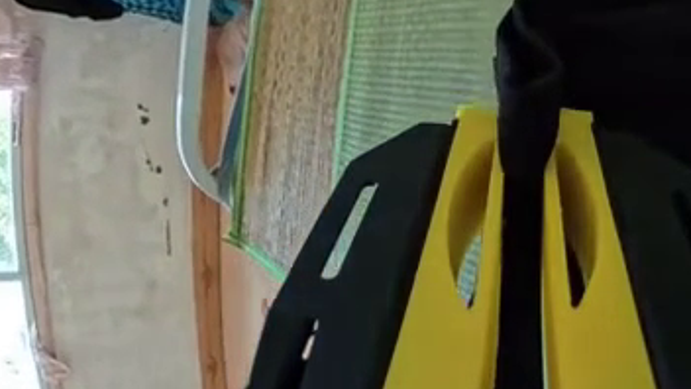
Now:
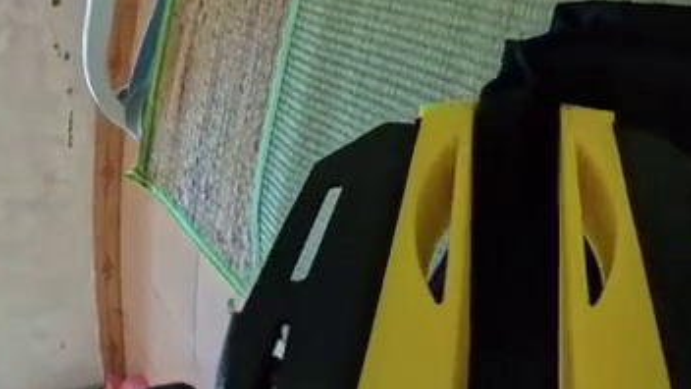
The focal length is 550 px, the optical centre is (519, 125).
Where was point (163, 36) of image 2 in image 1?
[246, 117]
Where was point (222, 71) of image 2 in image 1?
[297, 133]
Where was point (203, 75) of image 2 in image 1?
[282, 141]
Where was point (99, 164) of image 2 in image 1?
[198, 268]
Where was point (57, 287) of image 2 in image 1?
[164, 388]
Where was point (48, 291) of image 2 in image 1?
out of view
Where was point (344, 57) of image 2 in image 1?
[388, 96]
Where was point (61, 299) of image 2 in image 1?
out of view
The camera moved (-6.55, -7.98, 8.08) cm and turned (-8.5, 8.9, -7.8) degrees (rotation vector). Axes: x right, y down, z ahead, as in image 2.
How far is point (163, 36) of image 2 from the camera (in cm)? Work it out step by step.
Match in image 1: (246, 117)
Lens distortion: too large to triangulate
Depth ≈ 67.7 cm
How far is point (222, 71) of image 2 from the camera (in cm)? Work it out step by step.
Match in image 1: (297, 133)
Lens distortion: too large to triangulate
Depth ≈ 58.4 cm
